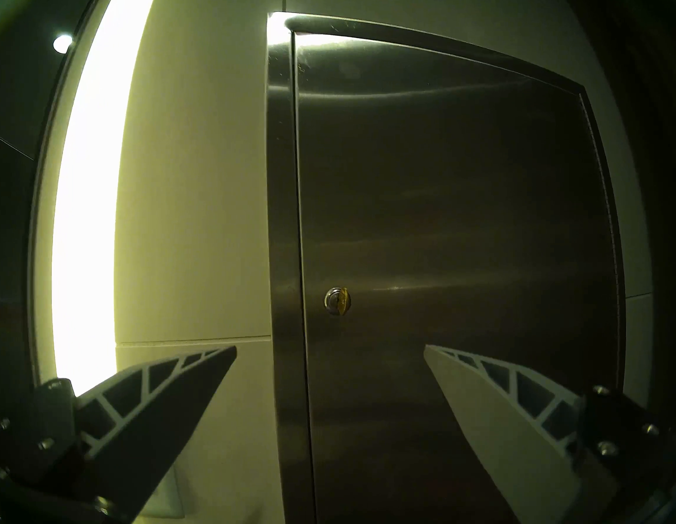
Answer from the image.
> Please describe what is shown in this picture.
The picture shows two dark gripper fingers in front of a closed metal door with a small lock, set in a pale wall beside a bright vertical strip of light.
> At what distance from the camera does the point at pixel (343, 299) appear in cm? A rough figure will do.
~23 centimetres
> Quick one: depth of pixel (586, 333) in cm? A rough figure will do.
~28 centimetres
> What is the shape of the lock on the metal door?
It is round.
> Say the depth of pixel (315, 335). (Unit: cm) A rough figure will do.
~22 centimetres
